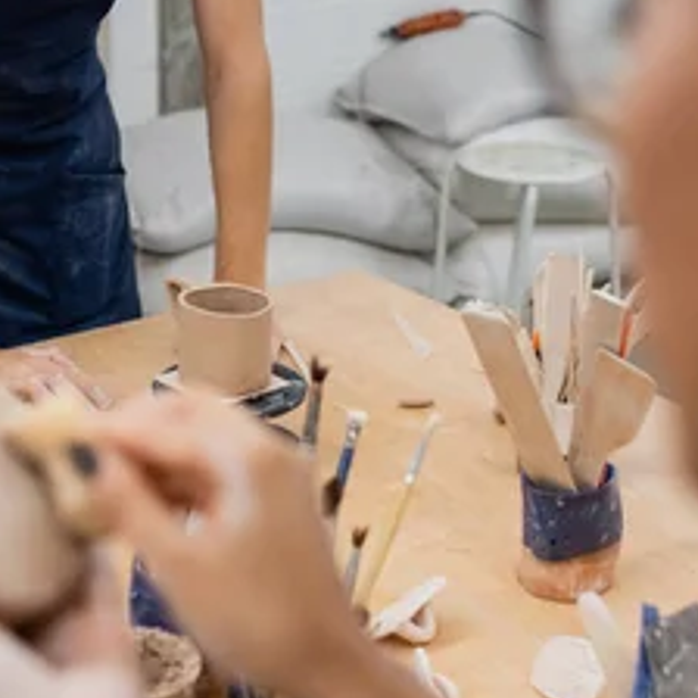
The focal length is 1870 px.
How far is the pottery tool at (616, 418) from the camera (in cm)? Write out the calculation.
Edges: (630, 362), (580, 488)
True span across the view ≈ 11.9 cm
Span in pixels = sqrt((630 - 580)^2 + (488 - 362)^2) = 136 px
Depth = focal length * true span / span in pixels = 1870 * 11.9 / 136 = 163.6 cm
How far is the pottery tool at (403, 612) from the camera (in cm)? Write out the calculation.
Edges: (368, 624), (436, 624)
True span across the view ≈ 5.7 cm
Span in pixels = 436 - 368 = 68 px
Depth = focal length * true span / span in pixels = 1870 * 5.7 / 68 = 156.8 cm
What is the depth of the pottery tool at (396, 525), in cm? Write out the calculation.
Edges: (434, 412), (358, 610)
True span across the view ≈ 17.0 cm
Span in pixels = sqrt((434 - 358)^2 + (610 - 412)^2) = 212 px
Depth = focal length * true span / span in pixels = 1870 * 17.0 / 212 = 150.0 cm
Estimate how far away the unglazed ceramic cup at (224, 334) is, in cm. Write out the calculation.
Edges: (228, 282), (228, 399)
True span across the view ≈ 12.0 cm
Span in pixels = 399 - 282 = 117 px
Depth = focal length * true span / span in pixels = 1870 * 12.0 / 117 = 191.8 cm
